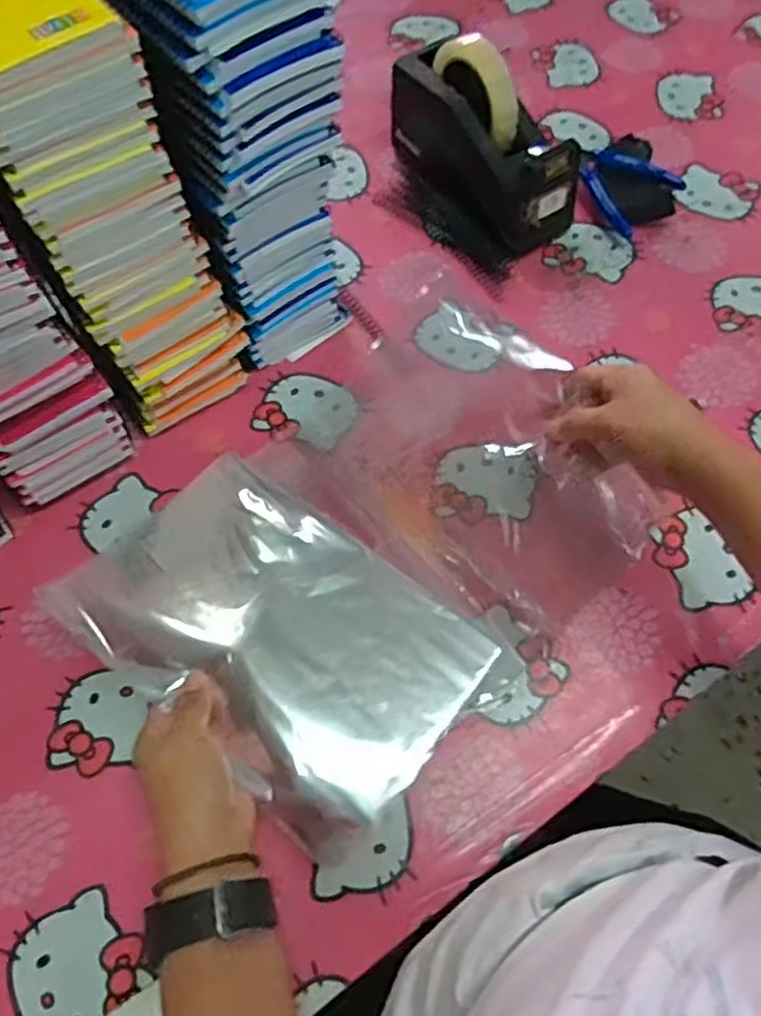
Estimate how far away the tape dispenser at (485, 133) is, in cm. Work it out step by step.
Edges: (404, 54), (556, 239)
True size ~ 22.2 cm
Size in the image = sqrt((556 - 404)**2 + (239 - 54)**2) = 239 px
Focal length ~ 700 px
Distance from the camera = focal length * true size / size in the image = 700 * 22.2 / 239 = 65.0 cm
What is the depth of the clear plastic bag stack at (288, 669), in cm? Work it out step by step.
Edges: (128, 531), (411, 786)
True size ~ 26.1 cm
Size in the image = sqrt((411 - 128)**2 + (786 - 531)**2) = 381 px
Distance from the camera = focal length * true size / size in the image = 700 * 26.1 / 381 = 48.0 cm
